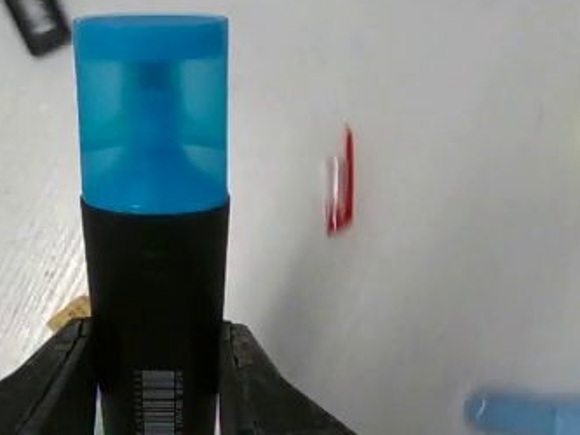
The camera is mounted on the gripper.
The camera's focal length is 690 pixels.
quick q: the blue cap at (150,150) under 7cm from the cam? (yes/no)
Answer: no
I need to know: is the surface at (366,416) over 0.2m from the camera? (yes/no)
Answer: yes
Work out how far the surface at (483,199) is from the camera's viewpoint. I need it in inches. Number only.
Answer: 13.6
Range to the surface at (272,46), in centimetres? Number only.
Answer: 34.8
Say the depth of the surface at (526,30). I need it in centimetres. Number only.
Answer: 36.0
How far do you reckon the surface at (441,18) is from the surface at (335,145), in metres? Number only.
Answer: 0.083
